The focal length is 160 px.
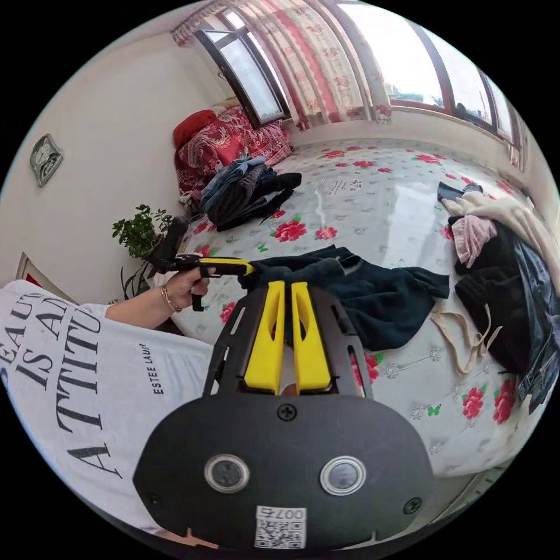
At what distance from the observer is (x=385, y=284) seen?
0.475 meters

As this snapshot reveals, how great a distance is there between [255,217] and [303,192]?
39.9cm

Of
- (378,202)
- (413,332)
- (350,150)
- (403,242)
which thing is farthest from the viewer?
(350,150)

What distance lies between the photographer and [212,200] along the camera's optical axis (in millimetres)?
918

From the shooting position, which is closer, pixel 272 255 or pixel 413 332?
pixel 413 332

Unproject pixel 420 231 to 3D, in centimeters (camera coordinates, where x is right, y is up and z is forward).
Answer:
(64.9, 24.1, 55.5)

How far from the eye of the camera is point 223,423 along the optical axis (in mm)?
41

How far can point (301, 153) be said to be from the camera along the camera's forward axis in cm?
171.1

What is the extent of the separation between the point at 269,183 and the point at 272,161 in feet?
3.900

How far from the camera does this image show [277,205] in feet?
3.439

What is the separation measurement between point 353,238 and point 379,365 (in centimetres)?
52.6

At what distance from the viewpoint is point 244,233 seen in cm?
102.3

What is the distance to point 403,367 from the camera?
35.1 centimetres

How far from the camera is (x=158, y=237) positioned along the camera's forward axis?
1.123 m

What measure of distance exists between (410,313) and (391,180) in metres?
0.977

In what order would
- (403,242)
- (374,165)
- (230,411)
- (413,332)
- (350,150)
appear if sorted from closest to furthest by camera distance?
1. (230,411)
2. (413,332)
3. (403,242)
4. (374,165)
5. (350,150)

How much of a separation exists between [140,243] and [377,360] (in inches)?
63.76

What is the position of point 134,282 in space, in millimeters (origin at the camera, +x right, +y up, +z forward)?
(-1612, 25, 1408)

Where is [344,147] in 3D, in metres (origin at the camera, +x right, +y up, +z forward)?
(0.773, 1.605, 1.430)

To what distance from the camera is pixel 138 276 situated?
4.736 feet

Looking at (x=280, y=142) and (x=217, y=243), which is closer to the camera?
(x=217, y=243)

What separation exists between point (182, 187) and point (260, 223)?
1.433 meters

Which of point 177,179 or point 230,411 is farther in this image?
point 177,179
